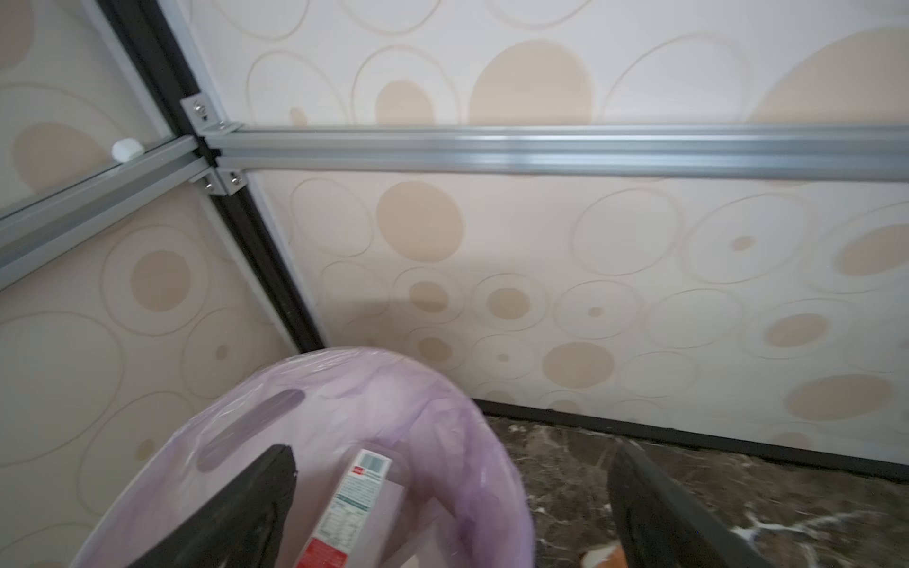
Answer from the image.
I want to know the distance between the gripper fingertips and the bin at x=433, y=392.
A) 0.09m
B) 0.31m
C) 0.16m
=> C)
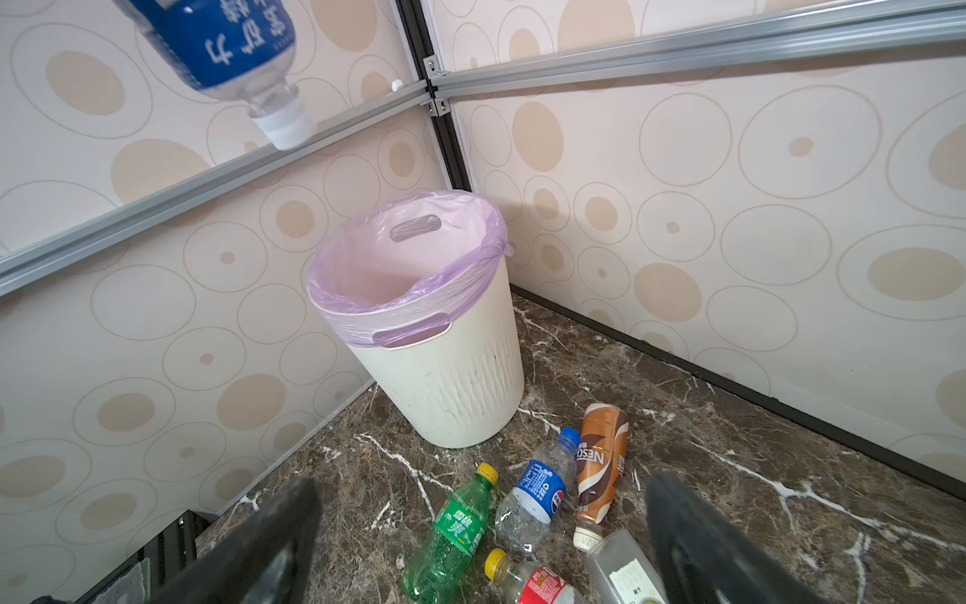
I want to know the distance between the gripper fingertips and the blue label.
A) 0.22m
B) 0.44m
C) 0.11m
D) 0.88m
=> A)
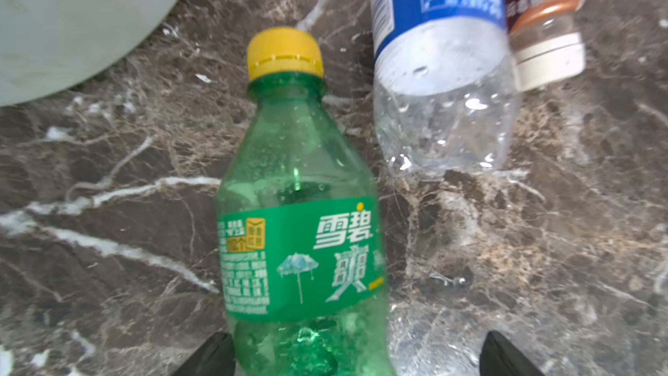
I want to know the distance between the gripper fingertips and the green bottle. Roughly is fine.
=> 0.04m
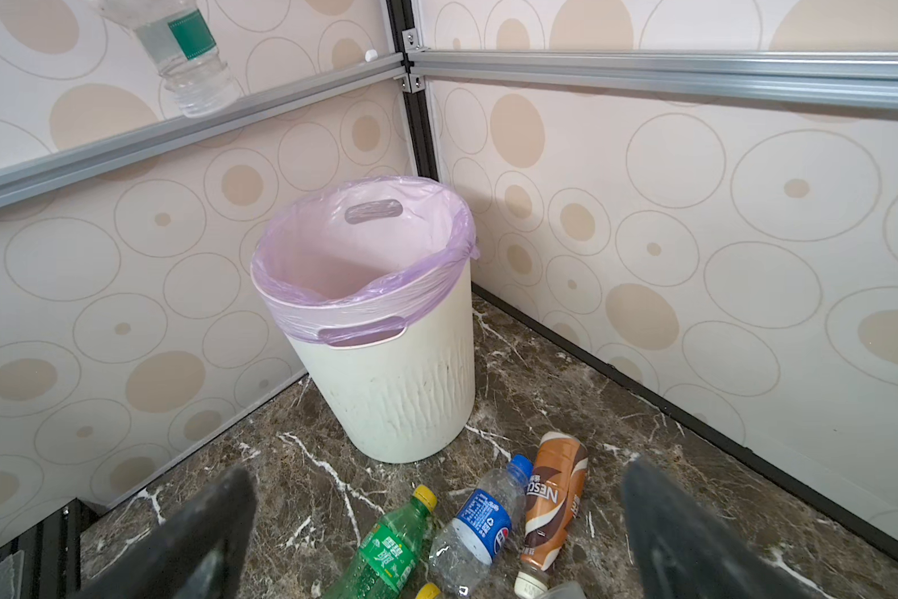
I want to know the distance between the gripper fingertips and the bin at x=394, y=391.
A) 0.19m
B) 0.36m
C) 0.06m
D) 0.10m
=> B)
